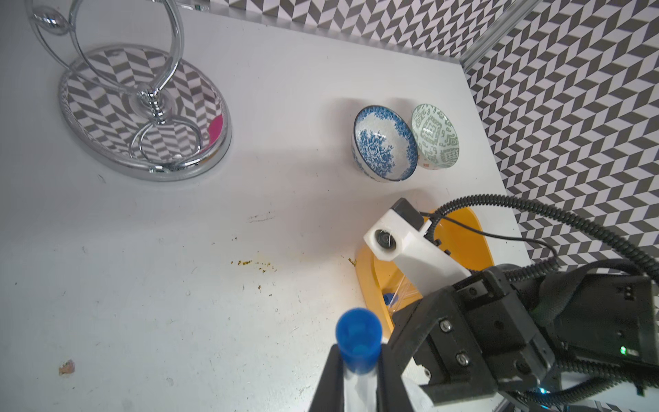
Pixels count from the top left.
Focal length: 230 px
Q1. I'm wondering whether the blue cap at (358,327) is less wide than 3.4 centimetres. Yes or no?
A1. yes

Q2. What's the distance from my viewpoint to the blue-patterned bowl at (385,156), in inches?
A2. Roughly 16.5 inches.

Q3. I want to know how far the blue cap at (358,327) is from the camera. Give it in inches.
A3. The depth is 3.2 inches.

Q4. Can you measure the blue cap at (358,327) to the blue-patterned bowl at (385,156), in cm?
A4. approx 37.2 centimetres

